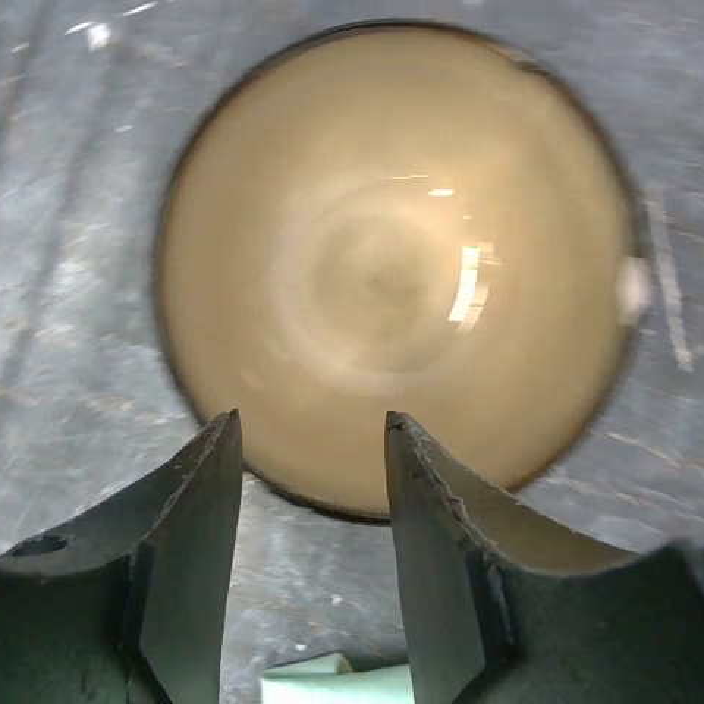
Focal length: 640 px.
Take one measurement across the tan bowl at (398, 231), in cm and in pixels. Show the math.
True span ≈ 12.1 cm
Edges: (160, 250), (616, 289)
Span in the image = √((616 − 160)² + (289 − 250)²) = 458 px
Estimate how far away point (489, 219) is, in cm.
19.7
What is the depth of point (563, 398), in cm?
17.5
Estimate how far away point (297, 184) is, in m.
0.189
